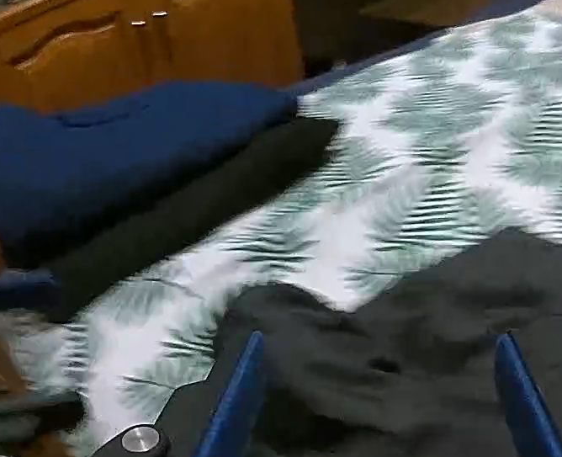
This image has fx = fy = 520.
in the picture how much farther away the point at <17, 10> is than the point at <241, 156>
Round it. 0.34 m.
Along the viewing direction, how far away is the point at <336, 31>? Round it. 1.48 m.
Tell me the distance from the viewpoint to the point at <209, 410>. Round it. 0.09 m.
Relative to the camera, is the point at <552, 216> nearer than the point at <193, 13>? Yes.
